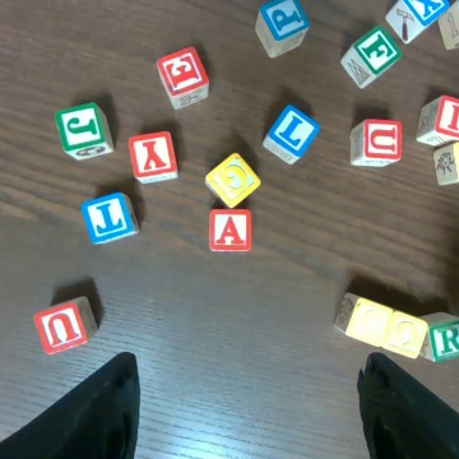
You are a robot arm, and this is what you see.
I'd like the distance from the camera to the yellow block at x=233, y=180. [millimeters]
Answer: I'd say 304 millimeters.
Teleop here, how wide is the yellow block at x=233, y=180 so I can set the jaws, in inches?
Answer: Best guess: 1.2 inches.
